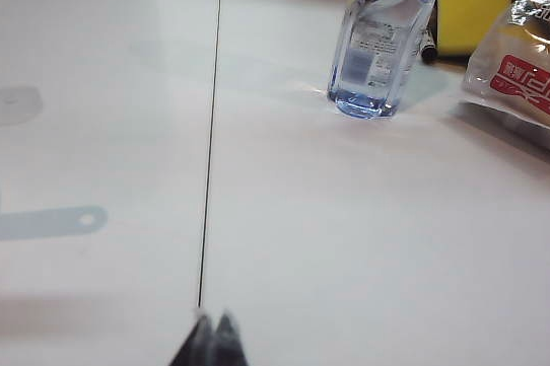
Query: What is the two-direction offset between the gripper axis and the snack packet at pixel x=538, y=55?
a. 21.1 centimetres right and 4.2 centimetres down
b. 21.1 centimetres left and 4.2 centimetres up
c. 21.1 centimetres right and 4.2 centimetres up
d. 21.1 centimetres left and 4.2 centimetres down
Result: a
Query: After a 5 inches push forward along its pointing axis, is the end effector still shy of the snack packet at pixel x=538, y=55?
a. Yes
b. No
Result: a
